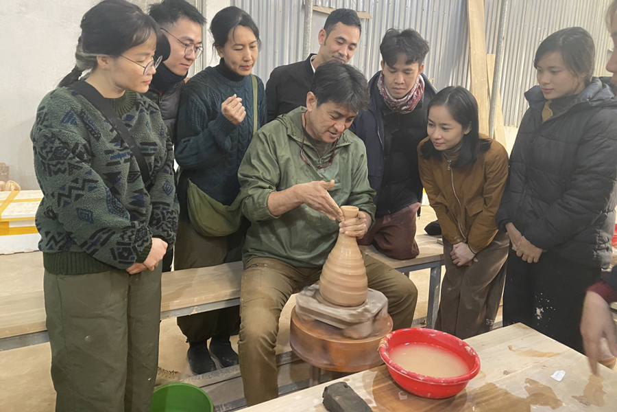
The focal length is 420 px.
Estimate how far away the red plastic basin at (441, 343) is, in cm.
148.2
